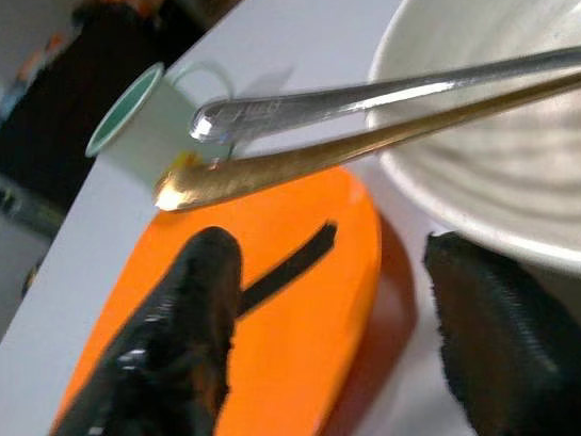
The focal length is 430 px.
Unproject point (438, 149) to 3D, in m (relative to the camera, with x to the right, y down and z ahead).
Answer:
(0.045, -0.021, 0.129)

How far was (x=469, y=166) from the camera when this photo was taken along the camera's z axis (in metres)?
0.127

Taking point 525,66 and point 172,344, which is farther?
point 525,66

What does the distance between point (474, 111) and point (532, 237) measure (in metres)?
0.047

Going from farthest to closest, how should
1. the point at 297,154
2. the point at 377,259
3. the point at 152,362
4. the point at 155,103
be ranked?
the point at 155,103 > the point at 377,259 > the point at 297,154 > the point at 152,362

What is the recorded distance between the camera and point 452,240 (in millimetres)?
90

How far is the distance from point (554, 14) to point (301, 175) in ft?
0.367

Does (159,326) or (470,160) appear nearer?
(159,326)

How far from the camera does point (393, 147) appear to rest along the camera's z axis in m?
0.110

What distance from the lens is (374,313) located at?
0.154m

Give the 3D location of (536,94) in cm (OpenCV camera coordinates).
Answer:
(6.8, -3.4, 11.6)

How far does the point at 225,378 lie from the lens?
0.280 ft

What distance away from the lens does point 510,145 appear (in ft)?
0.441

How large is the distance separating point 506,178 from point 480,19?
0.060m

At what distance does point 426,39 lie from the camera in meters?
0.142

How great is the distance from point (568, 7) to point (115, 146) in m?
0.264

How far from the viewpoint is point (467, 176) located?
12.3 centimetres

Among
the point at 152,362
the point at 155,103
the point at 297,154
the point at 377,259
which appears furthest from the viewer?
the point at 155,103

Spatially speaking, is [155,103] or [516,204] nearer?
[516,204]

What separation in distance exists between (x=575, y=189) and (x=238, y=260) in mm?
96

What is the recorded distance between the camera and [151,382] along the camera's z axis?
64mm

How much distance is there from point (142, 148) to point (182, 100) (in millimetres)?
51

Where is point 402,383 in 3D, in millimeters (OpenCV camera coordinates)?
(35, 51, 135)
